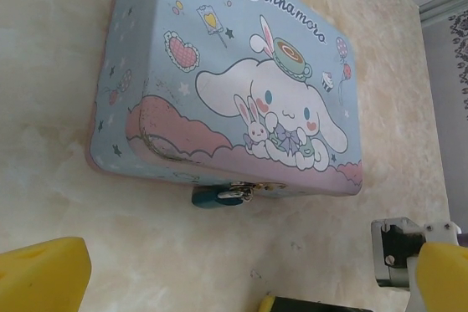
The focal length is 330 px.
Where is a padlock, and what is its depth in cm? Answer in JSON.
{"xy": [221, 196], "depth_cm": 20.4}
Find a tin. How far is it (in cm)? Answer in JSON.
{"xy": [239, 33], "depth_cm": 17.9}
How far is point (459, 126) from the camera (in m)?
0.674
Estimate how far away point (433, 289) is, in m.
0.088
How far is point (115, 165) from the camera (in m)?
0.168
